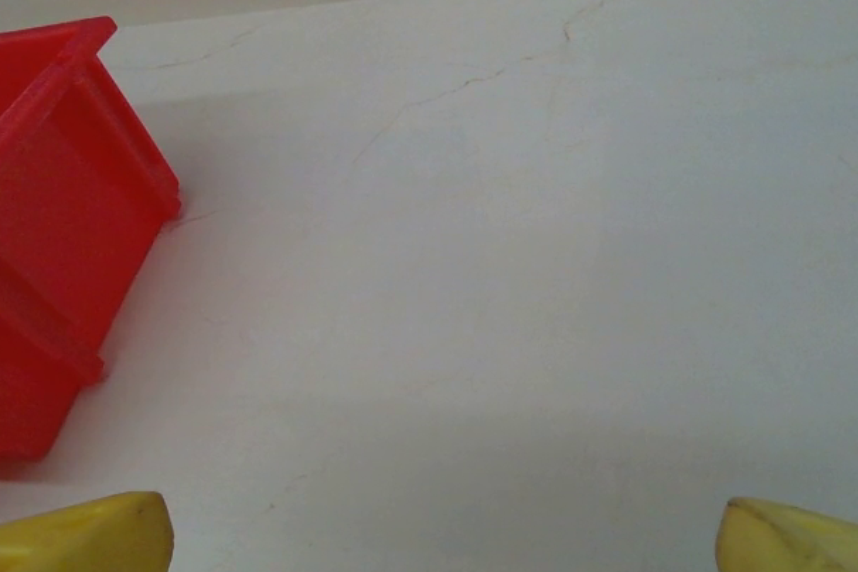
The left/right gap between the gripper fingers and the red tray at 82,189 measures 13.5 cm to the left.
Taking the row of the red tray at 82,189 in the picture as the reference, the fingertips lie below it.
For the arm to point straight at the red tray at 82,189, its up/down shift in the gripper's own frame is 2.5 cm up.
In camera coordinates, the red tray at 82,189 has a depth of 20.5 cm.
